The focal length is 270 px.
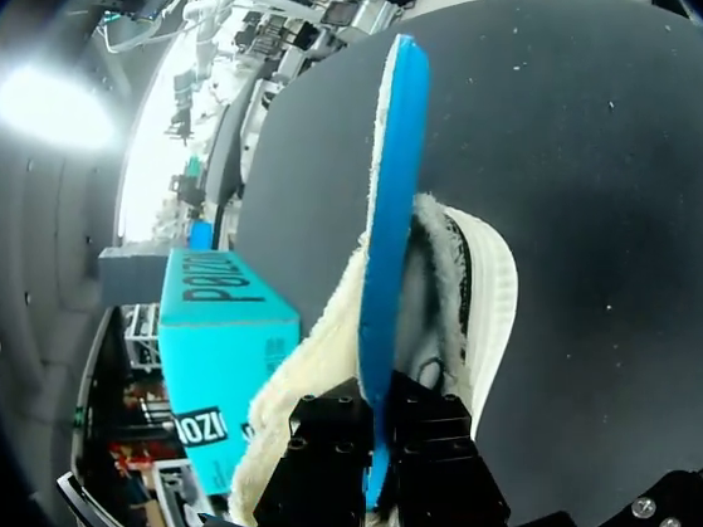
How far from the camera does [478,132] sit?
13.4 cm

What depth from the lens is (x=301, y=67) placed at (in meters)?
2.370

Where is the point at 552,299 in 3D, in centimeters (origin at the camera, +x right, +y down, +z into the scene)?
(9.4, 1.6, 9.8)

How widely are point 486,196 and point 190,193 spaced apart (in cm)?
485.0

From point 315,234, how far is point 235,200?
1044 millimetres

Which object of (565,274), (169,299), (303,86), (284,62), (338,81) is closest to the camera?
(565,274)

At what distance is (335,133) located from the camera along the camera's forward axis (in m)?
0.265

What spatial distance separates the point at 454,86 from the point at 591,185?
4.60 inches

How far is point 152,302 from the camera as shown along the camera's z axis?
4.508ft

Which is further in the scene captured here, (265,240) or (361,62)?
(265,240)

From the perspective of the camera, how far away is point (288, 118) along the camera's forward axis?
40.0 cm

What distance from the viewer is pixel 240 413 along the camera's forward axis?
25.1 centimetres

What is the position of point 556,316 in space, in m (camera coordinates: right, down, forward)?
(0.095, 0.024, 0.095)

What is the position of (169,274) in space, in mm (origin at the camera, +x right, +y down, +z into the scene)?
(-267, 12, 321)

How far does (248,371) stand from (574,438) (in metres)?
0.284

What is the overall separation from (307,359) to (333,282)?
123mm

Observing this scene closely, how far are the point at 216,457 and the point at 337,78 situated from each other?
0.500 m

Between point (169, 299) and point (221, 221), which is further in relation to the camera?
point (221, 221)

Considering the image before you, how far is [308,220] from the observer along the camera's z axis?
29.0cm

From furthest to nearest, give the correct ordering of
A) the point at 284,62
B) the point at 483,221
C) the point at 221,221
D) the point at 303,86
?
1. the point at 284,62
2. the point at 221,221
3. the point at 303,86
4. the point at 483,221

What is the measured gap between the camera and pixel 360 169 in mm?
223

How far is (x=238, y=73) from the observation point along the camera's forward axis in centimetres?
342.1

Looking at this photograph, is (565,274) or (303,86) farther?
(303,86)
